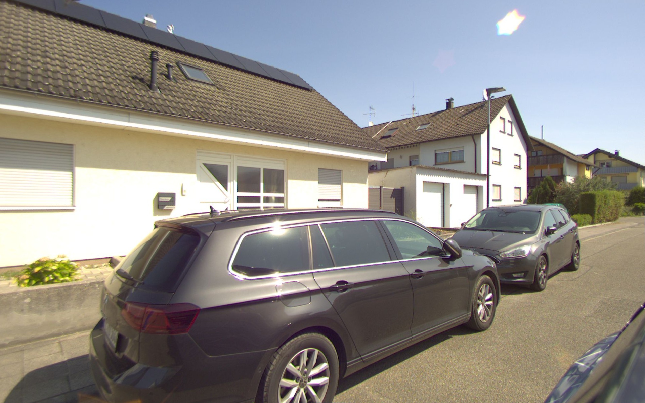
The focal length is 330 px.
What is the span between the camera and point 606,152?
59.5 meters

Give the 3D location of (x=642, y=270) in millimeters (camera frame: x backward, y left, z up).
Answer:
(-7312, -7111, -1539)

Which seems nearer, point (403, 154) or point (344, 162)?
point (344, 162)

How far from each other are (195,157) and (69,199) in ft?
8.96

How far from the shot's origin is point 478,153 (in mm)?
24850

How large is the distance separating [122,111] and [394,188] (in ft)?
33.8

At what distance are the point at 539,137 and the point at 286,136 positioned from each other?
169 feet

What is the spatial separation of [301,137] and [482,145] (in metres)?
19.8

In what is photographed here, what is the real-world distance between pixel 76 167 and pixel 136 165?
109 centimetres

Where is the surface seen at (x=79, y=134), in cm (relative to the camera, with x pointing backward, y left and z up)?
(-678, 484, 123)

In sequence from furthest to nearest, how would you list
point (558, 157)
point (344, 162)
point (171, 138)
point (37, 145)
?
point (558, 157)
point (344, 162)
point (171, 138)
point (37, 145)

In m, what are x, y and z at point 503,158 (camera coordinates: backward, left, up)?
(-27.22, -15.14, 3.10)

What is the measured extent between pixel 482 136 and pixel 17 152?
25.9 m

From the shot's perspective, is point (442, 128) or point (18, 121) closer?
point (18, 121)

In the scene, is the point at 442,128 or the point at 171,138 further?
the point at 442,128

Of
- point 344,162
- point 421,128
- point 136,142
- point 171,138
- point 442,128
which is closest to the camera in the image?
point 136,142

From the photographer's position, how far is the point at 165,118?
7330 mm

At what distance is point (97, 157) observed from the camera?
22.9 feet

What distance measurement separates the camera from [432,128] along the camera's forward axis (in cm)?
2910

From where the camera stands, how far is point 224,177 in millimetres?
8973

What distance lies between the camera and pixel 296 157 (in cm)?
1045

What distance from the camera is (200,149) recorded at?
8.47m

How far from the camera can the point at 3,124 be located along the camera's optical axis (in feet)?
19.7
